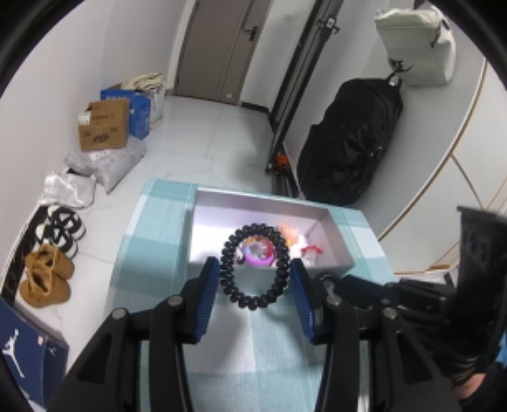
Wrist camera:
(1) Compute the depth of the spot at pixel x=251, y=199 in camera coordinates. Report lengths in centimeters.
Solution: 23.3 cm
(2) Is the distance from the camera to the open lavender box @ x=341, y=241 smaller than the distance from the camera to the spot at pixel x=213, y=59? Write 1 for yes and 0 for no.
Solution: 1
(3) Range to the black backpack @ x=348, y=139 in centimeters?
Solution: 43.8 cm
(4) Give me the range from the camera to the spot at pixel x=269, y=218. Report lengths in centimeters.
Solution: 26.0 cm
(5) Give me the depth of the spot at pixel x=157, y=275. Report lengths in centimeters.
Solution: 18.8 cm
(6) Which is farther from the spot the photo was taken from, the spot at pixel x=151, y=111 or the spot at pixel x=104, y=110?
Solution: The spot at pixel x=151, y=111
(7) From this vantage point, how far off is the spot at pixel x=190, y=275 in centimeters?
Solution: 16.2 cm
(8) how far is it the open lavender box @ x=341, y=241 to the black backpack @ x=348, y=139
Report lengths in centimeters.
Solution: 34.3 cm
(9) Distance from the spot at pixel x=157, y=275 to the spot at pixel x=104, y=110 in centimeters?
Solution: 90.3 cm
